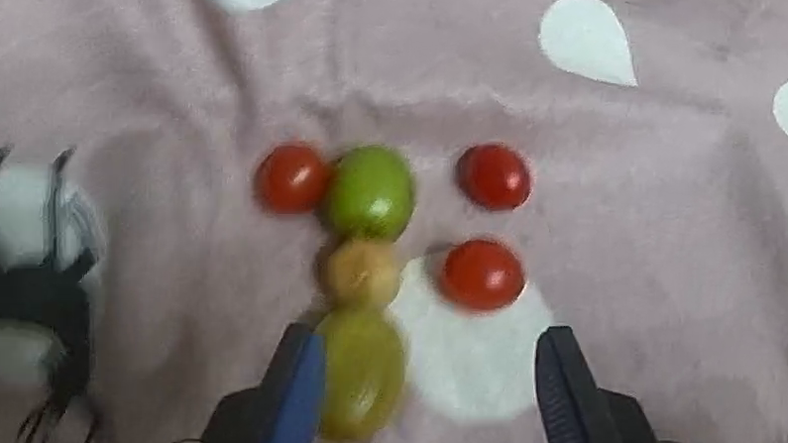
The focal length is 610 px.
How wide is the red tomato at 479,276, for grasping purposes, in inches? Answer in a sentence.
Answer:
A gripper closing on the red tomato at 479,276 needs an opening of about 1.2 inches.
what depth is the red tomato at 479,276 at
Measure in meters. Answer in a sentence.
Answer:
In this image, the depth of the red tomato at 479,276 is roughly 0.215 meters.
